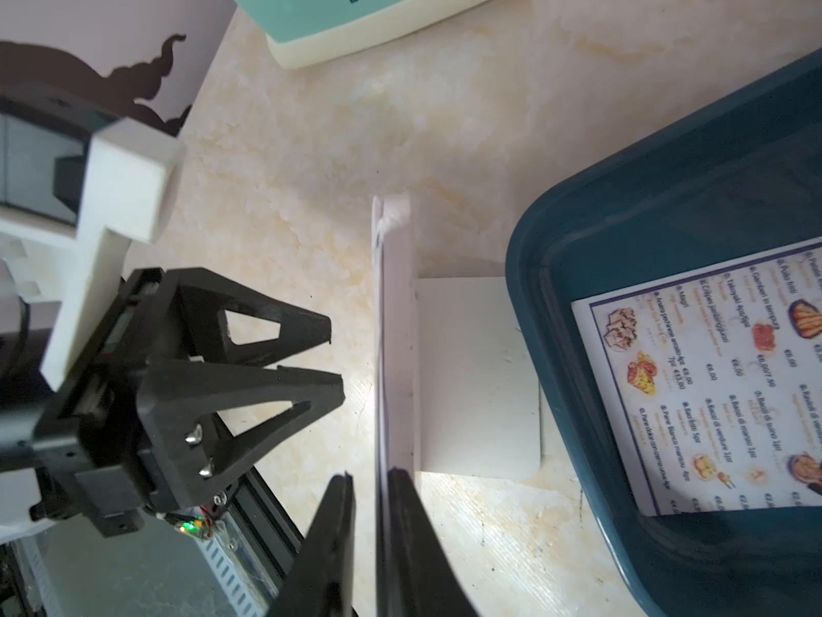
| the dark teal tub seen at (636, 187) offset left or right | right: 17.4 cm |
| end effector to the dark teal tub seen at (636, 187) axial | 17.2 cm |
| the dark teal tub seen at (636, 187) height off gripper centerline, wrist view | up: 4.7 cm |
